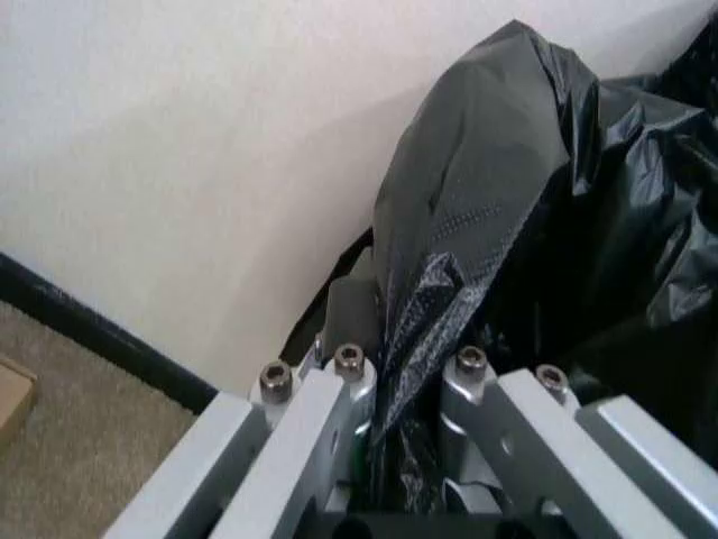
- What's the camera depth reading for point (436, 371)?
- roughly 0.095m
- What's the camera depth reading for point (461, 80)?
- roughly 0.113m
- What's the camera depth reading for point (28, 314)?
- roughly 0.422m
